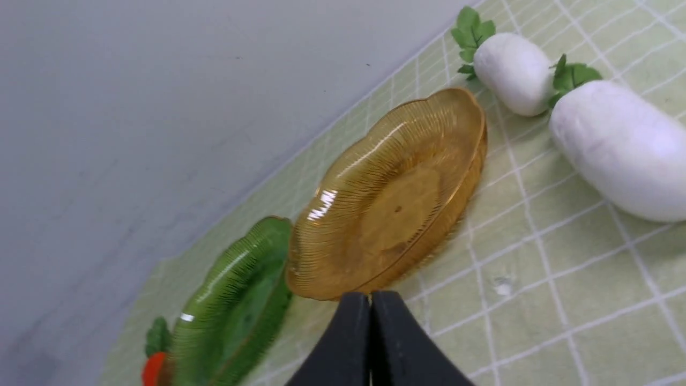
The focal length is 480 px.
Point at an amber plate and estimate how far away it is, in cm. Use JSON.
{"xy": [379, 216], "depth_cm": 51.4}
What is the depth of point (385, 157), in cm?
55.1
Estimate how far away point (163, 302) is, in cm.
98.0
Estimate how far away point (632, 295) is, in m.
0.259
